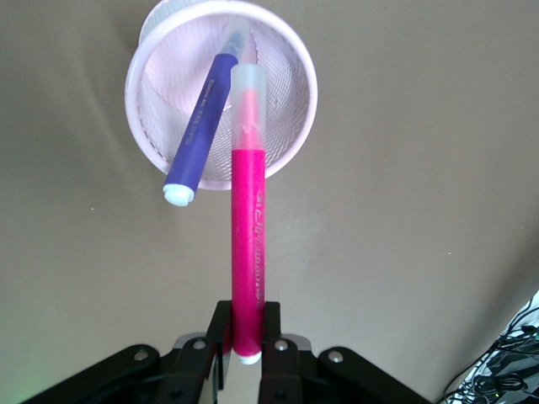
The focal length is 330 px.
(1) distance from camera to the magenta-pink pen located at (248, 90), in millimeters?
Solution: The magenta-pink pen located at (248, 90) sits about 132 millimeters away.
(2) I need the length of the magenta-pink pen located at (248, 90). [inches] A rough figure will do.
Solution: Probably 5 inches.
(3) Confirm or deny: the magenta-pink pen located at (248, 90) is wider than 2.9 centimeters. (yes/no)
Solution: No.
